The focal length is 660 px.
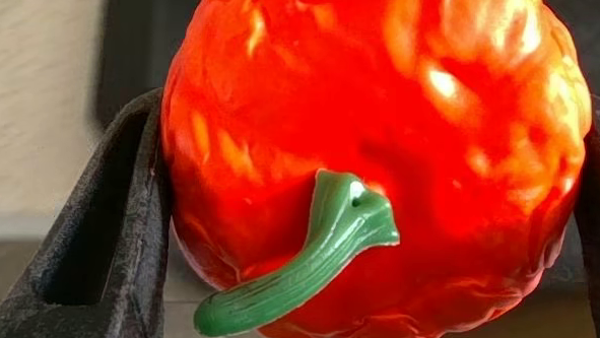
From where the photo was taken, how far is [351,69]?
9.9cm

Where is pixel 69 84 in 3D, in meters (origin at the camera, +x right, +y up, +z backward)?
(-0.112, 0.042, -0.325)

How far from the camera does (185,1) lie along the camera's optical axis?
12.15 inches

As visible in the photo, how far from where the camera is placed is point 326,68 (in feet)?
0.325

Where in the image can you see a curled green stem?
(323, 249)

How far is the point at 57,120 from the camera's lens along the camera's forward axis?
31.9cm

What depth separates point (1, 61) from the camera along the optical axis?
13.11 inches

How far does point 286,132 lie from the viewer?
0.105 metres

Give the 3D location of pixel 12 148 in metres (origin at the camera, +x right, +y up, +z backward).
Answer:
(-0.135, 0.010, -0.315)

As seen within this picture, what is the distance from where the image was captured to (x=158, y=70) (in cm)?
28.5

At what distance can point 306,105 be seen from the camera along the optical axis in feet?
0.337
